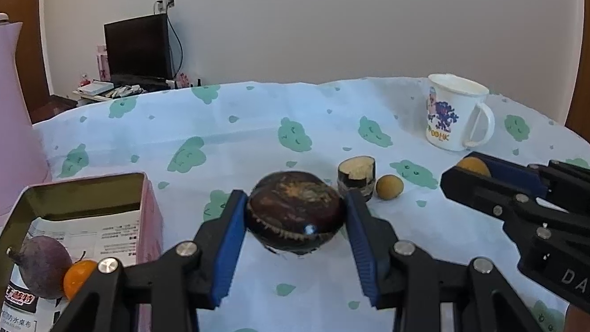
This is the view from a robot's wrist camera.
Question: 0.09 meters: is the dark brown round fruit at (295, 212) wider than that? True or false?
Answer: False.

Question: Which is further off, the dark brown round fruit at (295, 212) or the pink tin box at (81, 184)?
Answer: The pink tin box.

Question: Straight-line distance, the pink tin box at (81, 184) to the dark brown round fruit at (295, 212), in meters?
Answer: Approximately 0.22 meters.

